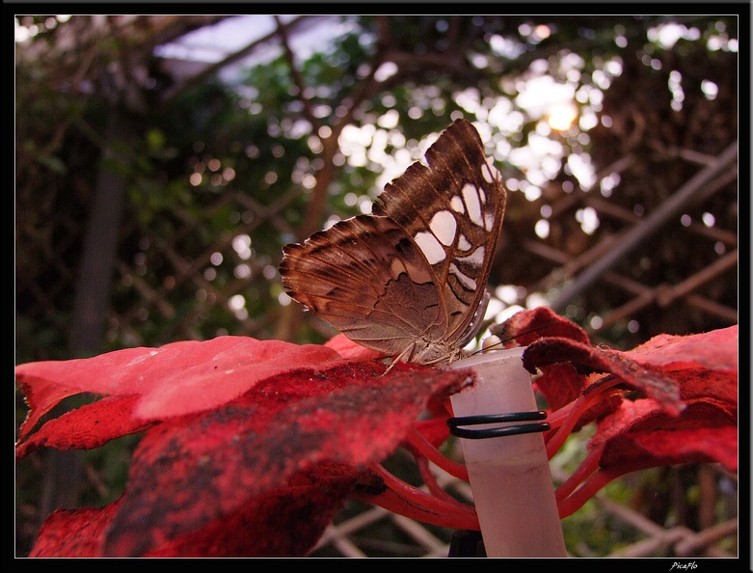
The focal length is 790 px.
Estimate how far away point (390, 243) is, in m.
0.194
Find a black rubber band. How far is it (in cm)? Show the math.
Location: (497, 420)
Edge pixels: (449, 428), (548, 422)
Apparent span = √((548 − 449)² + (428 − 422)²) = 99 px
Physical span ≈ 1.9 cm
Distance from the camera = focal length × physical span / apparent span = 790 × 1.9 / 99 = 15.2 cm
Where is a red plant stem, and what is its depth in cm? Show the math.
Location: (421, 504)
Edge pixels: (369, 467), (477, 525)
Apparent span = √((477 − 369)² + (525 − 467)²) = 123 px
Physical span ≈ 2.5 cm
Distance from the camera = focal length × physical span / apparent span = 790 × 2.5 / 123 = 16.1 cm
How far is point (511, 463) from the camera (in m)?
0.155
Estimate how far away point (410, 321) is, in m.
0.212
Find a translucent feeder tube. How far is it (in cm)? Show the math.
Location: (508, 462)
Edge pixels: (487, 354), (527, 555)
Apparent span = √((527 − 487)² + (555 − 354)²) = 205 px
Physical span ≈ 4.0 cm
Distance from the camera = focal length × physical span / apparent span = 790 × 4.0 / 205 = 15.4 cm
